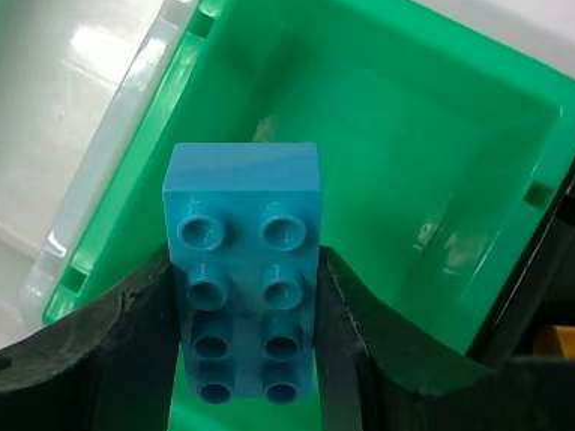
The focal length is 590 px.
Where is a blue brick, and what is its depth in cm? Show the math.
Location: (242, 280)
Edges: (174, 274), (316, 274)
Size in the image = 316 - 174 = 142 px
True size: about 3.0 cm
Depth = focal length * true size / size in the image = 590 * 3.0 / 142 = 12.5 cm
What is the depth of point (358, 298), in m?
0.106
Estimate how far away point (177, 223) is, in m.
0.119
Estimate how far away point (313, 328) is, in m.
0.134
